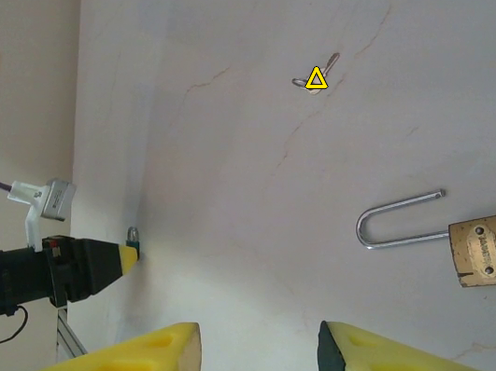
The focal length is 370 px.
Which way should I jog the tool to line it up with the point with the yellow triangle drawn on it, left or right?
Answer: right
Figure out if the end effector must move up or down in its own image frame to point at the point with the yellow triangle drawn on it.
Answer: up
